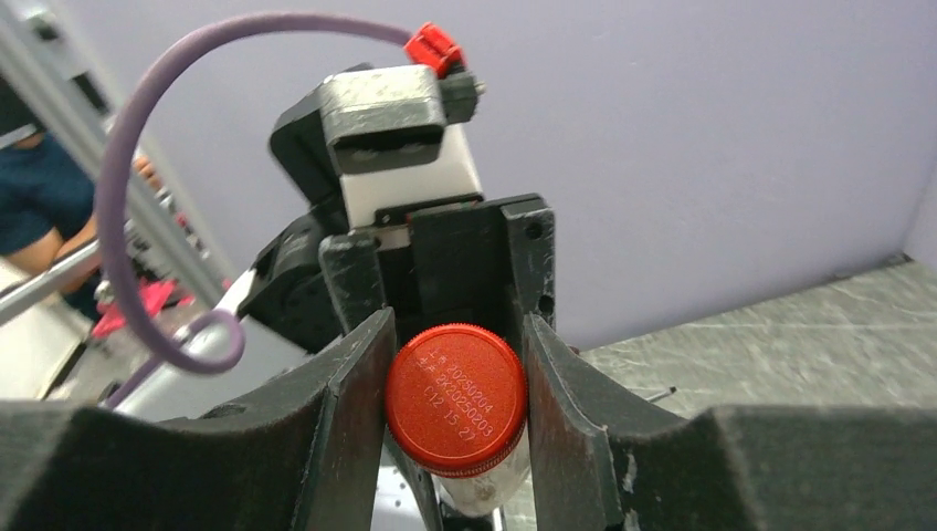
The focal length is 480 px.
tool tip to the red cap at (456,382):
0.029 m
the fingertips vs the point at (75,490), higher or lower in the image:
higher
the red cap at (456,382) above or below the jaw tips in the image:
below
